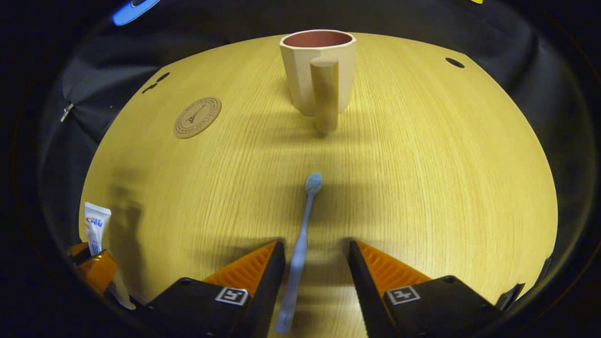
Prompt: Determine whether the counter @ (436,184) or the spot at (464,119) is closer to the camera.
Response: The counter @ (436,184).

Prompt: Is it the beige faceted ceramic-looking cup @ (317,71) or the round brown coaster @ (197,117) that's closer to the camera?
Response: The beige faceted ceramic-looking cup.

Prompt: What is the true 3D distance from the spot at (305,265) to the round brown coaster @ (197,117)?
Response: 27.0 cm.

